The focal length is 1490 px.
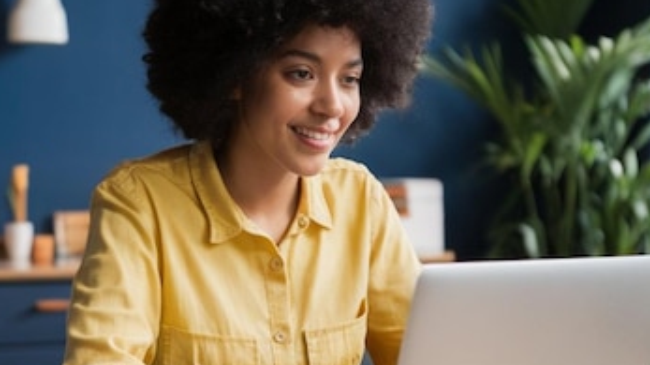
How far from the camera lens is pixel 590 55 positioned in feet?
14.7

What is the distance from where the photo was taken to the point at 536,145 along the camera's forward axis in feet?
14.7

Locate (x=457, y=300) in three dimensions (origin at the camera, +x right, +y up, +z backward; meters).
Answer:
(0.13, -0.11, -1.42)

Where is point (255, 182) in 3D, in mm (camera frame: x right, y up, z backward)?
(-99, 0, -2117)

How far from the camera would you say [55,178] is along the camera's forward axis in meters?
4.73

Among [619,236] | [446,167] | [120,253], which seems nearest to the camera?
[120,253]

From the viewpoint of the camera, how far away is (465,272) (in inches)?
56.2

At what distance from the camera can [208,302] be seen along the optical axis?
2000 mm

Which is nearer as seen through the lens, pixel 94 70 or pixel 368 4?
pixel 368 4

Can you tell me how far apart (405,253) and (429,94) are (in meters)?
3.04

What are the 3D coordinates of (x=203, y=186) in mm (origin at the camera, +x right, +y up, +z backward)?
(-170, -5, -2074)

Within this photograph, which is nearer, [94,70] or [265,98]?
[265,98]

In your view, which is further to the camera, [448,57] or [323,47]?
[448,57]

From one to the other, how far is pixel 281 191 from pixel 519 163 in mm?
2889

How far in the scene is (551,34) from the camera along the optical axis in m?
4.97

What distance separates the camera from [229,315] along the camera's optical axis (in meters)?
2.00

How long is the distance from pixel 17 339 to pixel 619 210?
5.94 ft

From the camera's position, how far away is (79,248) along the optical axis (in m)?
4.65

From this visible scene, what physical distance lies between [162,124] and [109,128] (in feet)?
0.58

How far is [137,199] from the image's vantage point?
2019 millimetres

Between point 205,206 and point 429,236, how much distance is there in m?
2.82

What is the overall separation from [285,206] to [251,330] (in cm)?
21

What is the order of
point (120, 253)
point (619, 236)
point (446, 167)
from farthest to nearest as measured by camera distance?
1. point (446, 167)
2. point (619, 236)
3. point (120, 253)
